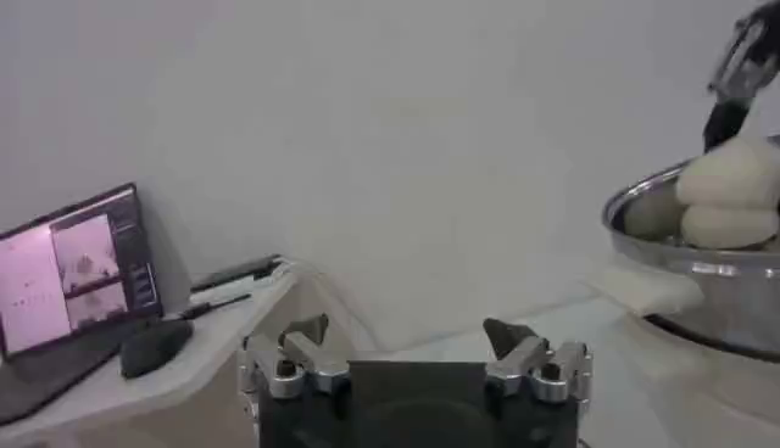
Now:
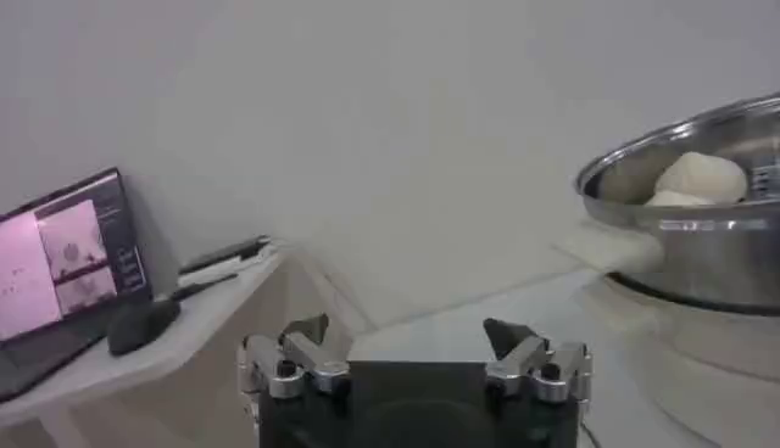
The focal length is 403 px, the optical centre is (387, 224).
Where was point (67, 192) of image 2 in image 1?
[83, 206]
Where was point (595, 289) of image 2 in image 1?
[626, 328]
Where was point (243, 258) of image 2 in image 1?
[256, 278]
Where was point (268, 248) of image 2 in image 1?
[282, 268]
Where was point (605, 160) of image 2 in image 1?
[631, 191]
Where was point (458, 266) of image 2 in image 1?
[473, 290]
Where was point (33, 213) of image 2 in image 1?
[48, 226]
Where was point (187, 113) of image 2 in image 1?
[205, 131]
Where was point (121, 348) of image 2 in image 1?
[134, 371]
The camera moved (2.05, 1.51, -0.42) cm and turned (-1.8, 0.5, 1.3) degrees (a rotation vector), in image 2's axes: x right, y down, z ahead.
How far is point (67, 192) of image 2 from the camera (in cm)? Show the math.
In image 1: (83, 206)
Lens distortion: small
Corrected for the turn = (83, 206) rotated by (1.8, -0.5, -1.3) degrees = (76, 200)
Shift in x = 76 - 67 = 9 px, too small to triangulate
Depth ≈ 74.2 cm
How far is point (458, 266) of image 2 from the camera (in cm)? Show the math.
In image 1: (473, 290)
Lens distortion: small
Corrected for the turn = (473, 290) rotated by (1.8, -0.5, -1.3) degrees = (470, 275)
Shift in x = 470 - 458 = 12 px
Pixels from centre = 470 - 387 = 83 px
Depth = (focal length × move right - pixels from centre × move ahead) / shift = (403 × 2.05 - 83 × (-0.42)) / 12 = (826.15 - (-34.86)) / 12 = 861.01 / 12 = 71.8 cm
